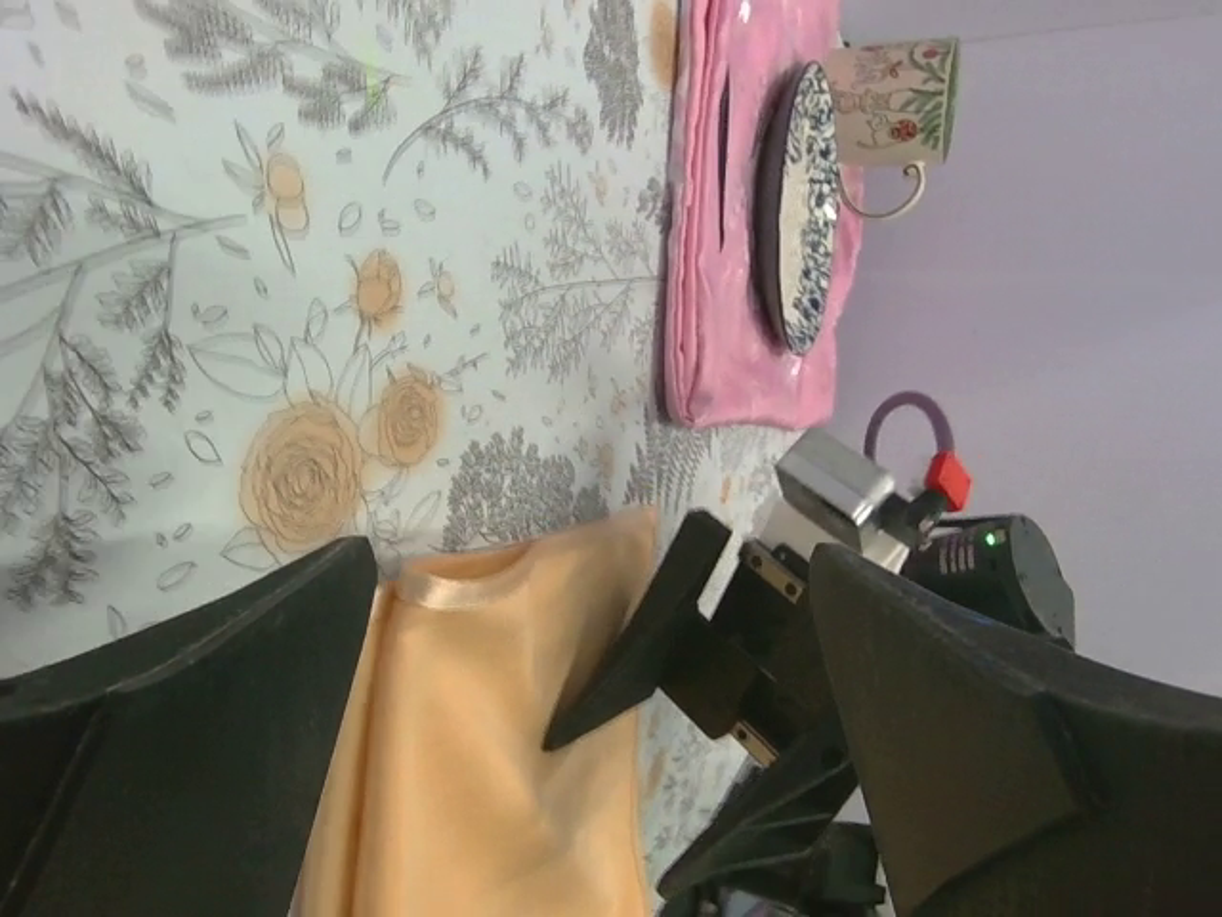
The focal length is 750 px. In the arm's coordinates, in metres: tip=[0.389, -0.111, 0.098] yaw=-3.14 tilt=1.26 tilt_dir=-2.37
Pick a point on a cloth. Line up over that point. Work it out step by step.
Cloth: at (447, 812)
Spot straight below the gripper: (287, 516)
Offset right in the picture ≈ 0.056 m
Offset up in the picture ≈ -0.112 m
Picture right, in the arm's axes = (cos(yaw), sin(yaw)) = (cos(-3.14), sin(-3.14)) = (-1.000, -0.002)
Picture up, in the arm's axes = (-sin(yaw), cos(yaw)) = (0.002, -1.000)
Move = offset right * picture right + offset up * picture up = 0.056 * (-1.000, -0.002) + (-0.112) * (0.002, -1.000) = (-0.056, 0.112) m
Goal = tip + move = (0.389, -0.111) + (-0.056, 0.112) = (0.333, 0.001) m
Distance to move = sqrt((-0.056)^2 + 0.112^2) = 0.125 m
Lined up already (within 0.02 m)? 0.125 >= 0.02, so no
